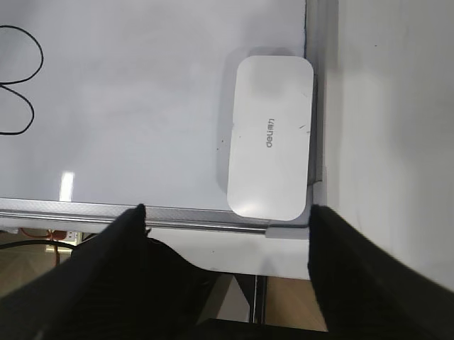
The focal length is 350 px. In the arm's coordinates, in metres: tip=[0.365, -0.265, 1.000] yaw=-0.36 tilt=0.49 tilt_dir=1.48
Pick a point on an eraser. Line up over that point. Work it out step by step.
Eraser: at (271, 137)
Where the gripper would land: (249, 197)
Offset right in the picture: about 0.018 m
Offset up in the picture: about 0.046 m
Picture right, in the arm's axes = (cos(yaw), sin(yaw)) = (cos(-0.36), sin(-0.36)) = (0.936, -0.352)
Picture up, in the arm's axes = (-sin(yaw), cos(yaw)) = (0.352, 0.936)
Move = offset right * picture right + offset up * picture up = 0.018 * (0.936, -0.352) + 0.046 * (0.352, 0.936) = (0.033, 0.037) m
Goal = tip + move = (0.365, -0.265) + (0.033, 0.037) = (0.398, -0.228) m
Distance to move = sqrt(0.033^2 + 0.037^2) = 0.050 m
Lined up to begin with (within 0.02 m)? 0.050 >= 0.02, so no
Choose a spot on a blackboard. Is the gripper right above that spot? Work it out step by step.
Blackboard: at (142, 93)
Where the gripper would land: (249, 197)
Offset right in the picture: about -0.097 m
Offset up in the picture: about 0.092 m
Picture right, in the arm's axes = (cos(yaw), sin(yaw)) = (cos(-0.36), sin(-0.36)) = (0.936, -0.352)
Picture up, in the arm's axes = (-sin(yaw), cos(yaw)) = (0.352, 0.936)
Move = offset right * picture right + offset up * picture up = -0.097 * (0.936, -0.352) + 0.092 * (0.352, 0.936) = (-0.058, 0.120) m
Goal = tip + move = (0.365, -0.265) + (-0.058, 0.120) = (0.307, -0.145) m
Distance to move = sqrt((-0.058)^2 + 0.120^2) = 0.133 m
Lined up (within 0.02 m)? 0.133 >= 0.02, so no
